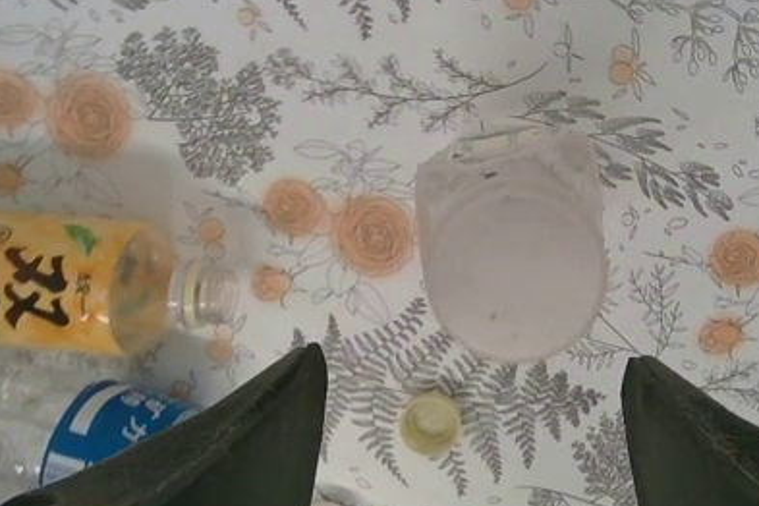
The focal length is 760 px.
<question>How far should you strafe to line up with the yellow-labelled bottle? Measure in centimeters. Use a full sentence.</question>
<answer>Lining my fingers up with the yellow-labelled bottle takes a sideways move of 15.9 cm left.</answer>
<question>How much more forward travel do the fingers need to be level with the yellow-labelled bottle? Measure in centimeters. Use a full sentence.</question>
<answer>In the gripper's forward direction, the gap from the tips to the yellow-labelled bottle measures 11.5 cm.</answer>
